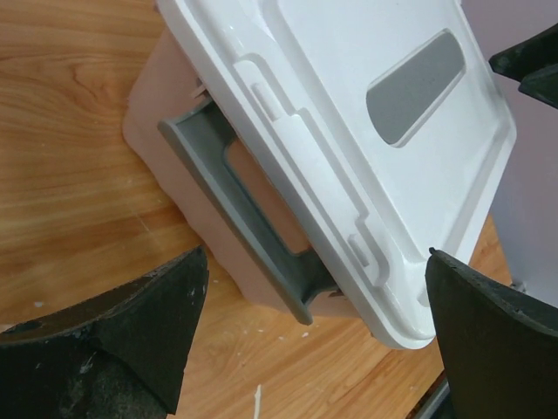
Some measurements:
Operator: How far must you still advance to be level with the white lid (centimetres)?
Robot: 7.8
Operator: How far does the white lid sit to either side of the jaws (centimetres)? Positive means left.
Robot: -0.9
